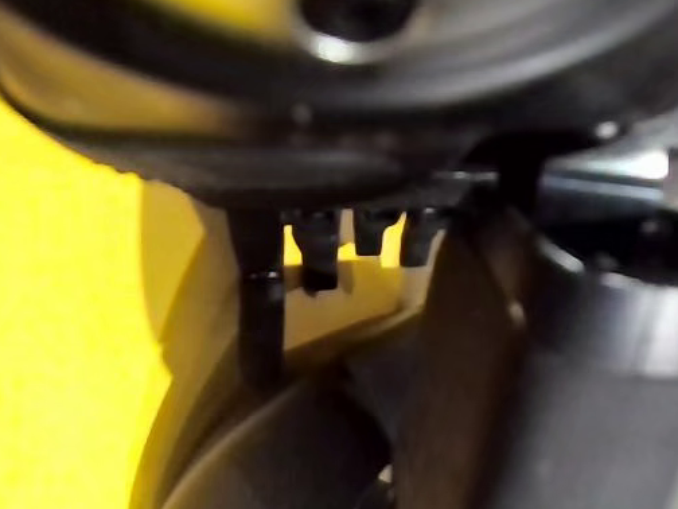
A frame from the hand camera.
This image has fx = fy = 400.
> What is the distance between pixel 195,236 and pixel 163,375, measured point to point?
(A) 8.4 centimeters
(B) 15.1 centimeters
(C) 4.7 centimeters
(C)
> How far into the scene is pixel 458,210, counting from the camera?
(A) 24.2 centimeters
(B) 12.9 centimeters
(C) 3.6 centimeters
(D) 6.9 centimeters
(D)
> What's the camera depth reading for pixel 147,276?
(A) 12.3 centimeters
(B) 52.0 centimeters
(C) 25.3 centimeters
(A)
> I want to know how far pixel 63,389 is from the camera.
(A) 18.3 centimeters
(B) 11.6 centimeters
(B)
> Depth estimate for pixel 163,375, please.
(A) 6.7 centimeters
(B) 13.1 centimeters
(C) 25.8 centimeters
(D) 50.7 centimeters
(B)
> Estimate the camera's range to pixel 291,422.
(A) 11.2 centimeters
(B) 7.3 centimeters
(A)
> What's the distance from my viewpoint to pixel 132,77?
(A) 1.0 centimeters
(B) 2.2 centimeters
(C) 4.7 centimeters
(D) 10.0 centimeters
(C)
> How far is it from pixel 291,422 over to pixel 132,77?
(A) 28.3 centimeters
(B) 49.2 centimeters
(C) 9.4 centimeters
(D) 16.3 centimeters
(C)
